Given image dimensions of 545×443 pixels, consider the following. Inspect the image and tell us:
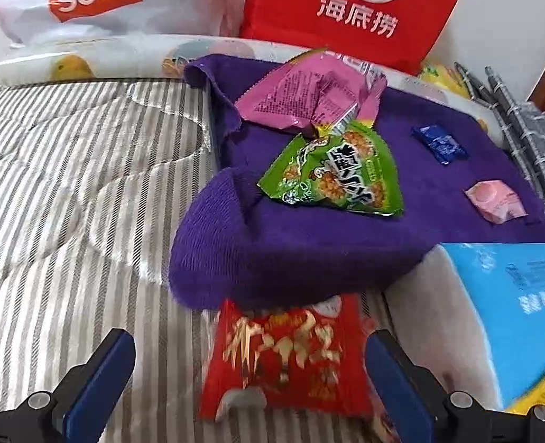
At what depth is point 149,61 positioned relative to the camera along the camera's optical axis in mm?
251

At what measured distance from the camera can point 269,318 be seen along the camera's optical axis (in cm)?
13.0

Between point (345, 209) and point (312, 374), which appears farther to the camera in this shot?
point (345, 209)

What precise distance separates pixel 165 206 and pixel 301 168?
0.083 meters

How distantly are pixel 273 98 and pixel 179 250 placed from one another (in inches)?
5.86

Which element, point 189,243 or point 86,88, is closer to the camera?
point 189,243

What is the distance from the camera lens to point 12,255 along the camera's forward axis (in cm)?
13.8

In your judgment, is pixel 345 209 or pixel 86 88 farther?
pixel 86 88

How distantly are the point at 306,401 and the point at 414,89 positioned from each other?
0.343 m

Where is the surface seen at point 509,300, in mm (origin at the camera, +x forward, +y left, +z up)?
(126, -118, -36)

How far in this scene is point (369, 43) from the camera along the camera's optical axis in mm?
334

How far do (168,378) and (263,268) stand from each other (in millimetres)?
65

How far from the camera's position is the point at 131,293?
0.147 metres

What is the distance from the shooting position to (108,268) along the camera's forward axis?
0.497 feet

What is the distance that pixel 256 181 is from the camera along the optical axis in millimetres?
192

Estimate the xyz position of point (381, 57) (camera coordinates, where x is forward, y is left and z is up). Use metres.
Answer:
(0.348, -0.135, 0.202)

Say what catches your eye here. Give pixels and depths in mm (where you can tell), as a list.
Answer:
- purple towel [309, 243]
- small blue candy [439, 144]: 304 mm
- green snack bag [335, 177]: 189 mm
- small pink candy [494, 202]: 255 mm
- red snack bag [288, 362]: 118 mm
- pink bag [309, 95]: 225 mm

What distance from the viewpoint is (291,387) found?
0.117 metres
